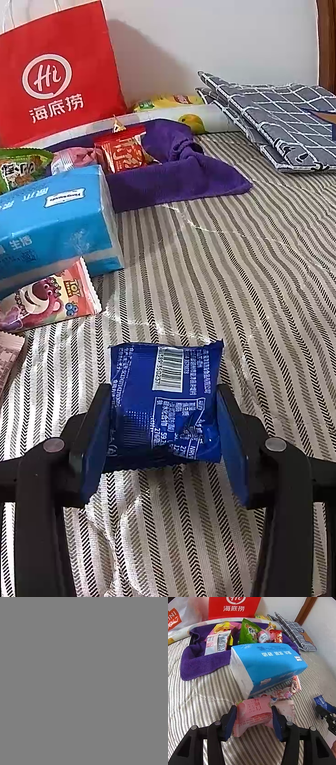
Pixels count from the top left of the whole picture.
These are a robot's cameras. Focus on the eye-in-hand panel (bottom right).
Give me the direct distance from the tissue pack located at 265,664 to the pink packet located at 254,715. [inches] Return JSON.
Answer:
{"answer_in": 3}
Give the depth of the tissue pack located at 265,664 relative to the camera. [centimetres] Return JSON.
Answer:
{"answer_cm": 12}
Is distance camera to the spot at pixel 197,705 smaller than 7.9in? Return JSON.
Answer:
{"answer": true}
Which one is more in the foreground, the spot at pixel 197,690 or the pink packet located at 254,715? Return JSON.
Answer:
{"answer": "pink packet located at 254,715"}
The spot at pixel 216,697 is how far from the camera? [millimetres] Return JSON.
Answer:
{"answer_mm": 136}
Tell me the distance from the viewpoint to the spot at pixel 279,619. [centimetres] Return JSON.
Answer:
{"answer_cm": 37}
